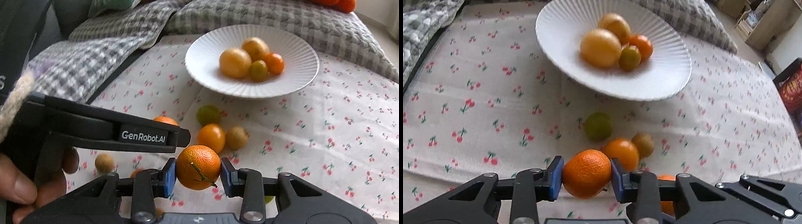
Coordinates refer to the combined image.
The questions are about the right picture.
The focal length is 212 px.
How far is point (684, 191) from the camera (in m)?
0.077
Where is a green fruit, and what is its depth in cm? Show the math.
Position in the image: (598, 126)
Opposite edges: (594, 112), (600, 141)
Span in the image = sqrt((600 - 594)**2 + (141 - 112)**2) = 30 px
Actual span ~ 3.0 cm
Depth = focal length * actual span / span in the image = 212 * 3.0 / 30 = 21.2 cm
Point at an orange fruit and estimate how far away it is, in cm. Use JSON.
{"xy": [622, 153], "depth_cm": 18.3}
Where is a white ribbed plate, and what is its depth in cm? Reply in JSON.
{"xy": [561, 33], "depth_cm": 25.4}
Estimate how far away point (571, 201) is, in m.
0.174
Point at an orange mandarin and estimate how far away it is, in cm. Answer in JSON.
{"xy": [588, 173], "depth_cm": 12.3}
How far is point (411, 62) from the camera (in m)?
0.177
